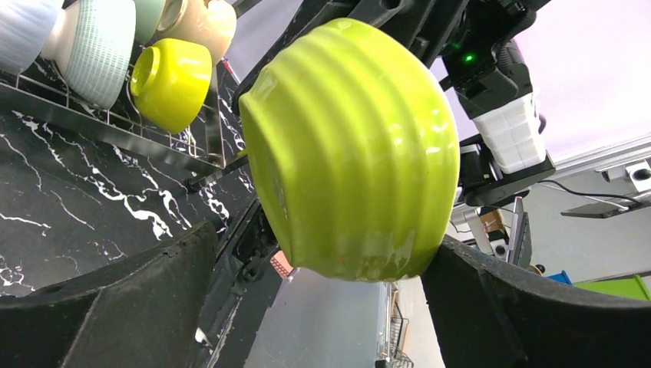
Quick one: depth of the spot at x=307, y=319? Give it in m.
0.615

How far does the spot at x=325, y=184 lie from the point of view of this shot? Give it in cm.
10.0

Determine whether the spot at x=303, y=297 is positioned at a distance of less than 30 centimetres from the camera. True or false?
false

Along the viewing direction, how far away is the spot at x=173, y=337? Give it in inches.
4.2

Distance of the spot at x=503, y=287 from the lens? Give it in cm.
7.7

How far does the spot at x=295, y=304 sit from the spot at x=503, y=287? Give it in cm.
56.4

